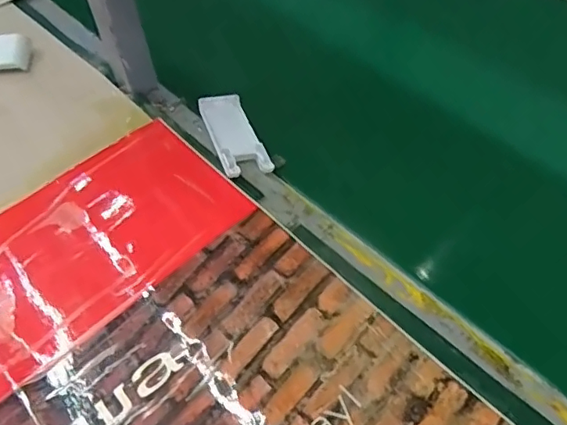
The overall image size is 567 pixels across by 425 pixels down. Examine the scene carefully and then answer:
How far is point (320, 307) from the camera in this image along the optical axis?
38.9cm

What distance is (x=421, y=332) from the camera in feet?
1.252

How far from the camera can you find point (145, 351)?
1.240 feet

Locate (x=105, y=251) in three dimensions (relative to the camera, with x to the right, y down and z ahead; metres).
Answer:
(-0.136, 0.030, 0.421)

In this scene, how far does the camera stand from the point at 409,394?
0.356 meters

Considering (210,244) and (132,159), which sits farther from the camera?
(132,159)

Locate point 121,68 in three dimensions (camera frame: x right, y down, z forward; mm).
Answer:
(-150, -134, 512)

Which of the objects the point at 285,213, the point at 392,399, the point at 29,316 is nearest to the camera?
the point at 392,399

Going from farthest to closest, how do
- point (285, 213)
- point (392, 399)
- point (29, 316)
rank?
1. point (285, 213)
2. point (29, 316)
3. point (392, 399)

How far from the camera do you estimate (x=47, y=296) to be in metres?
0.403

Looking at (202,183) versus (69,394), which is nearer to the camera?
(69,394)

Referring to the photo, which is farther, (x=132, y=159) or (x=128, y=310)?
(x=132, y=159)

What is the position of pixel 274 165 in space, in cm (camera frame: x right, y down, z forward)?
(-0.8, -4.0, 47.0)

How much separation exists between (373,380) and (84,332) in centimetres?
20.1

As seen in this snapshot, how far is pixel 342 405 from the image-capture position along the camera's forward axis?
353 mm

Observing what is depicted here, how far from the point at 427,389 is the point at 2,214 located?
0.354 metres

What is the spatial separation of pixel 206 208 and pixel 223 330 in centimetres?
10.7

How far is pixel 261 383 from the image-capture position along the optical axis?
14.26 inches

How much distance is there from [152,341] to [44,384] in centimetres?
7.6

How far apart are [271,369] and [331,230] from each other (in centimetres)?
12.0

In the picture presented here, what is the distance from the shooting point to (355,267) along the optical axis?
0.411 metres

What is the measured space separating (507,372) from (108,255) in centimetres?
29.3

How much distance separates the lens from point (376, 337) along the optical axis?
0.376m
